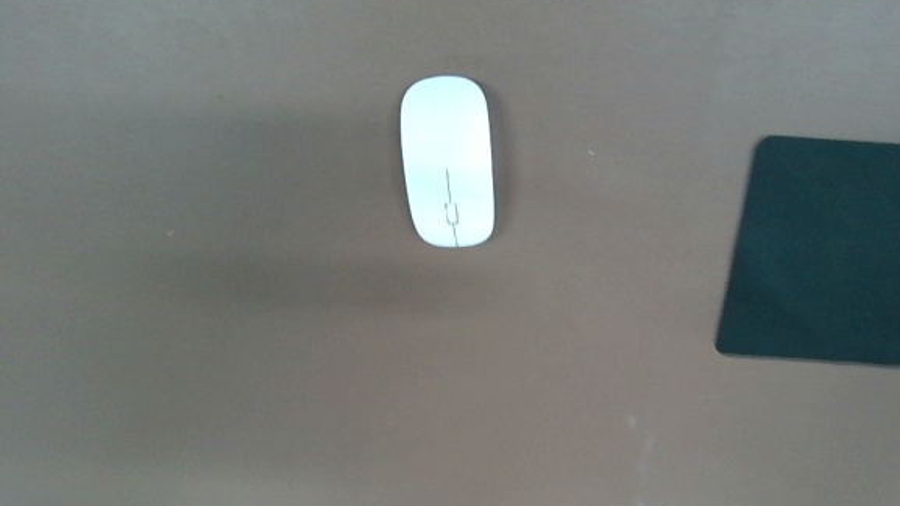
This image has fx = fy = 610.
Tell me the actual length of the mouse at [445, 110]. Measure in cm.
Around 11.2 cm.
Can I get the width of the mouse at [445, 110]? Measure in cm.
Around 5.9 cm.
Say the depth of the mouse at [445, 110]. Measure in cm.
Around 38.5 cm.
